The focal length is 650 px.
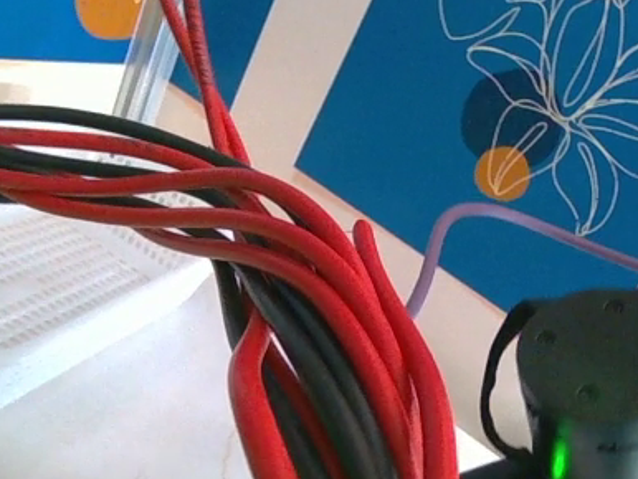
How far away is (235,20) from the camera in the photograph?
32.63 inches

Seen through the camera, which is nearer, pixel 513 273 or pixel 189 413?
pixel 189 413

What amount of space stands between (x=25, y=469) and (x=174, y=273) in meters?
0.192

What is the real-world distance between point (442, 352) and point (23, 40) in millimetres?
577

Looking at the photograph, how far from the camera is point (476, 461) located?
0.680 m

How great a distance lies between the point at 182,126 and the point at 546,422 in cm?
77.2

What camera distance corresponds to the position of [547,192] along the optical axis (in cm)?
68.8

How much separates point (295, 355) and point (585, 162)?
65.6 centimetres

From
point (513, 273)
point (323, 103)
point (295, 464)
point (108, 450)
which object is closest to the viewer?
point (295, 464)

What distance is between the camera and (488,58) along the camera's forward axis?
2.272ft

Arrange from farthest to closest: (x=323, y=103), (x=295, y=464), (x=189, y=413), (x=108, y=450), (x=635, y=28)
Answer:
(x=323, y=103) > (x=635, y=28) > (x=189, y=413) > (x=108, y=450) > (x=295, y=464)

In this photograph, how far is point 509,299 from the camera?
0.730 m

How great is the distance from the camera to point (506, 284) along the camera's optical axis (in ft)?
2.391

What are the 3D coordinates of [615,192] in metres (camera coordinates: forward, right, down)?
(0.652, 0.309, -0.050)

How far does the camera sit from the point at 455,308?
2.505ft

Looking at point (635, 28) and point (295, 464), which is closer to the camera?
point (295, 464)

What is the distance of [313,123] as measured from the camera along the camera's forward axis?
0.806 meters

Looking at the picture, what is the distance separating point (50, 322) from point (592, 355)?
51.1cm

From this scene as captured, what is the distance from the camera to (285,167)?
837 millimetres

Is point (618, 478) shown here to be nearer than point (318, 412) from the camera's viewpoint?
No

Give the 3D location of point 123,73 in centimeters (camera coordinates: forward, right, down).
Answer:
(88.1, -24.7, -21.0)

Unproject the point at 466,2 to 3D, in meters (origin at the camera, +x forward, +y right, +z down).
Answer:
(0.692, 0.157, -0.250)

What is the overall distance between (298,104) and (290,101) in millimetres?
12
